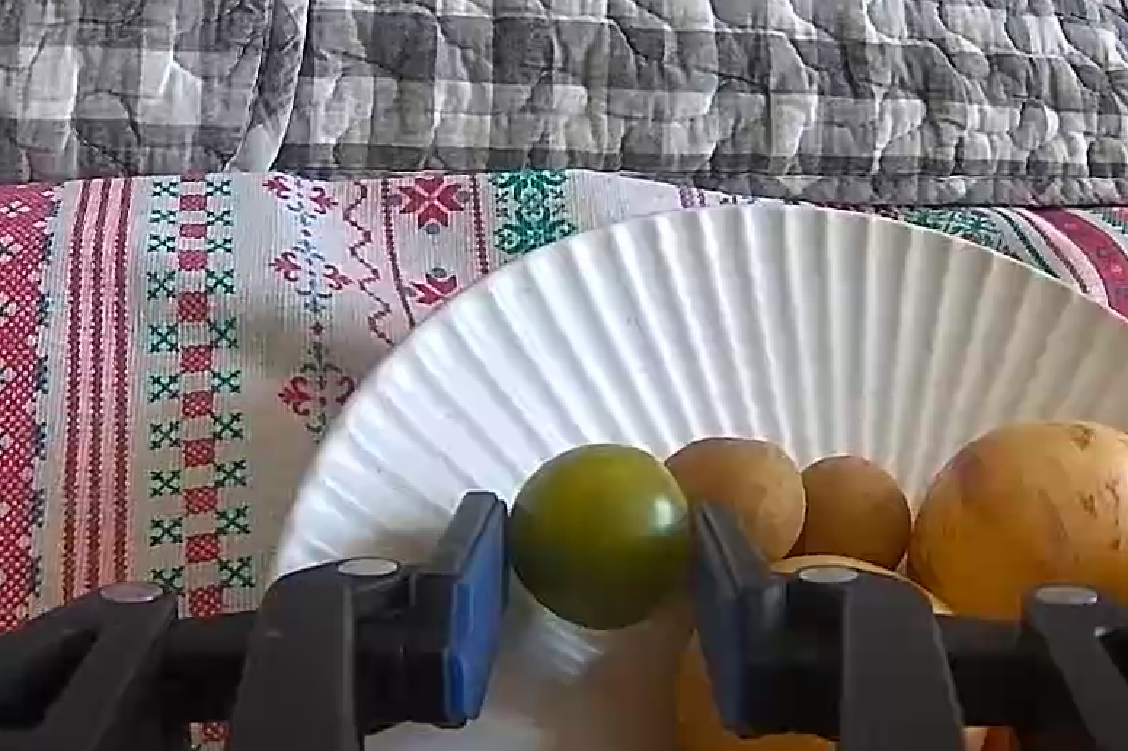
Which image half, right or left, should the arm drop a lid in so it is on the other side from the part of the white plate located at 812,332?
Left
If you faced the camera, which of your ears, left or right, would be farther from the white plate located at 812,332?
Right
